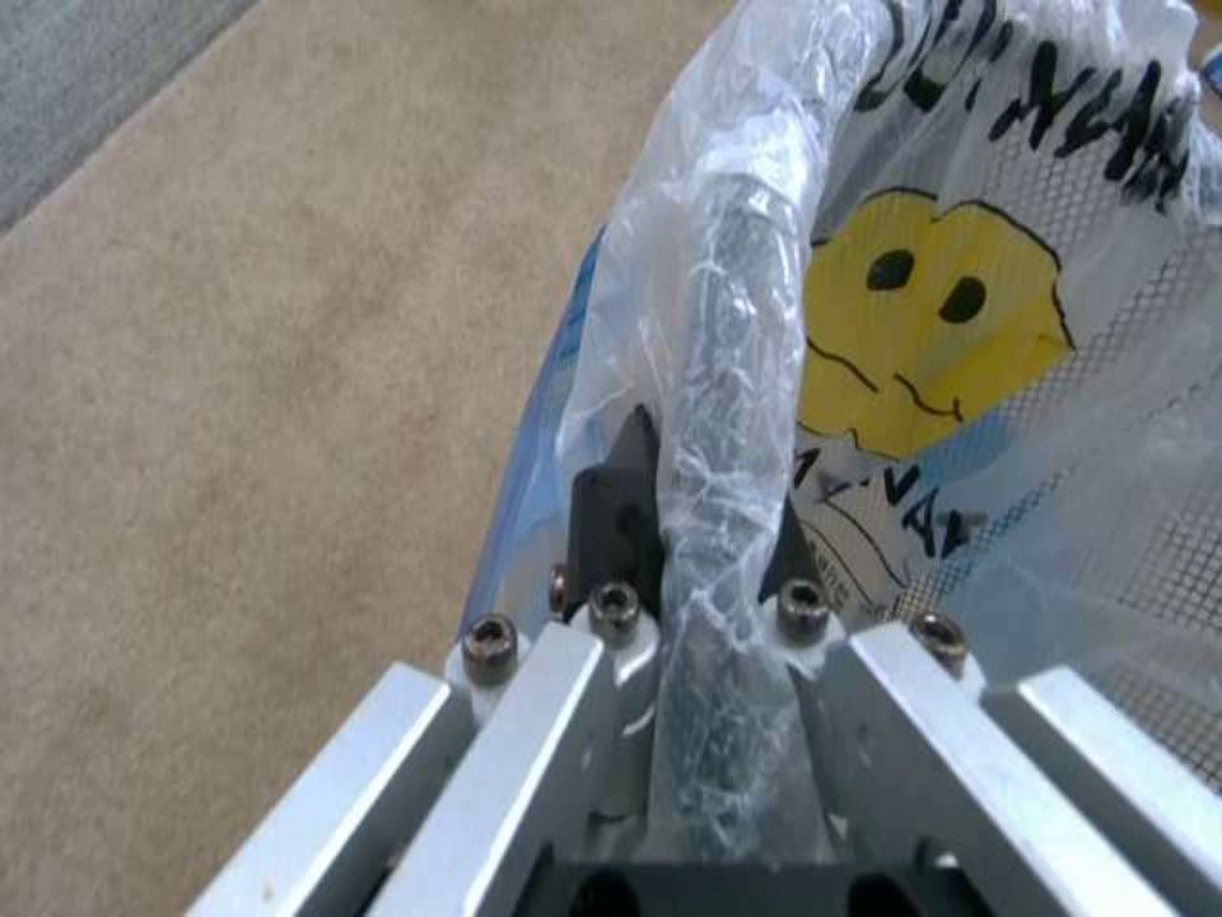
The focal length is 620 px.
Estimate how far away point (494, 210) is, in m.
0.64
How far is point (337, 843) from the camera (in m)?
0.07
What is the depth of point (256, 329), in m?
0.53
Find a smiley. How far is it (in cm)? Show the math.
Location: (936, 316)
Edges: (932, 444), (942, 215)
Size in pixels = √((942 − 932)² + (444 − 215)²) = 229 px
Real size ≈ 7.0 cm
Depth = focal length × real size / size in pixels = 620 × 7.0 / 229 = 19.0 cm
